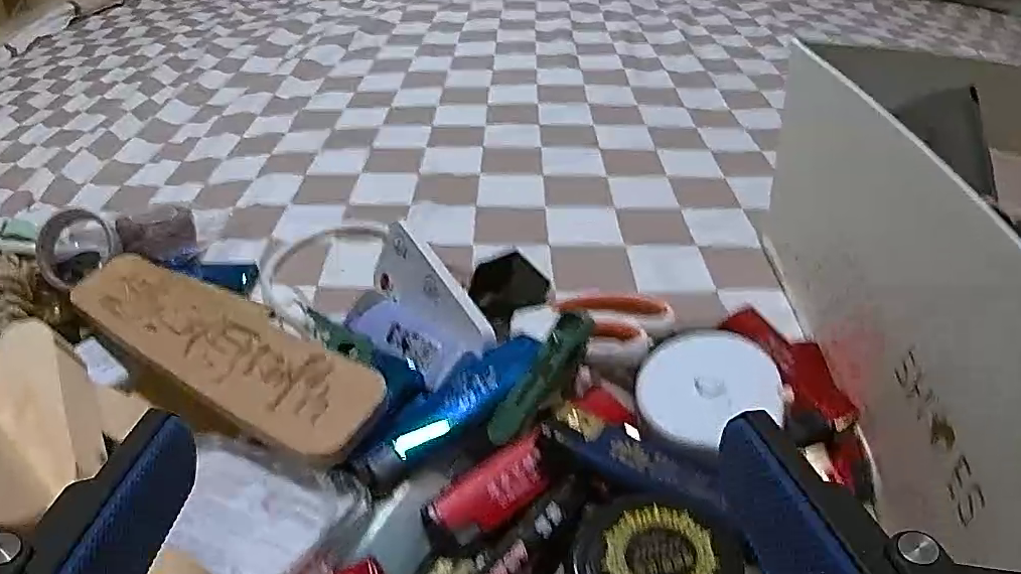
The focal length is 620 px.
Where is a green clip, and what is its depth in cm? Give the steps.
Pixel: (563, 350)
Endpoints: (497, 446), (586, 315)
Span in the image = √((586 - 497)² + (446 - 315)²) = 158 px
Real span ≈ 5.3 cm
Depth = focal length × real span / span in the image = 620 × 5.3 / 158 = 20.8 cm
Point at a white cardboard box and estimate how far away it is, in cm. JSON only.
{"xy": [971, 473], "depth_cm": 11.8}
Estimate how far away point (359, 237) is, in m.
0.34
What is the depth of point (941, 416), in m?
0.14
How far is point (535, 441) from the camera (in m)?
0.19
